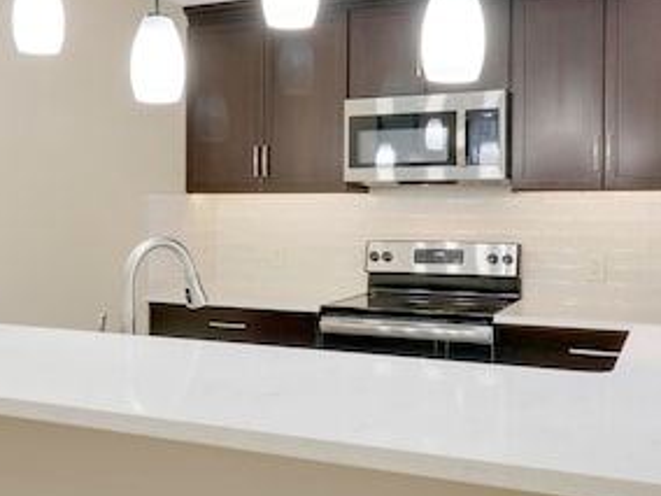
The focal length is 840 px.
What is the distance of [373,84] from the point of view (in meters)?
3.95

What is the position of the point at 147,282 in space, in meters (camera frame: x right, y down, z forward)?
(-0.89, 0.17, 4.06)

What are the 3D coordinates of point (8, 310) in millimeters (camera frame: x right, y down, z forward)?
(-1227, 238, 3152)

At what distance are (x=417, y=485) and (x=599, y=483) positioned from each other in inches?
20.0

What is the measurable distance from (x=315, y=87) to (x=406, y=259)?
952 mm

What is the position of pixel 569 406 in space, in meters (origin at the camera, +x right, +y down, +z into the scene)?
(0.38, 0.25, 1.36)

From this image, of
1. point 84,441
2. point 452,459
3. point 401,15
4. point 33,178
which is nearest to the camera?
point 452,459

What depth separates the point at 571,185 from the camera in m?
3.63

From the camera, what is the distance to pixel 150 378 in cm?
153

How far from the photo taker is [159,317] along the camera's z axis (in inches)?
161

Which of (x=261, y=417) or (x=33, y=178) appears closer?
(x=261, y=417)

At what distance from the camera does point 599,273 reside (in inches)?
150

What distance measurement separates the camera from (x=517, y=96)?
370cm

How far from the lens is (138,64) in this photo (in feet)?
5.84

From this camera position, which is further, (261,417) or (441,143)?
(441,143)

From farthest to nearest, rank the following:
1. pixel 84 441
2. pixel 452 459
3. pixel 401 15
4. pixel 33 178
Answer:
pixel 401 15 → pixel 33 178 → pixel 84 441 → pixel 452 459

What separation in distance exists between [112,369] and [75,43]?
2258mm

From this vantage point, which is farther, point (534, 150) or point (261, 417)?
point (534, 150)

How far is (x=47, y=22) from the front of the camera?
185cm

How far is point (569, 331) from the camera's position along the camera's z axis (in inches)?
127

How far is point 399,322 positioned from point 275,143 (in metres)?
1.21

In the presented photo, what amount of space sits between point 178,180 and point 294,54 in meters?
0.87

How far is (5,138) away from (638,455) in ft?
8.80
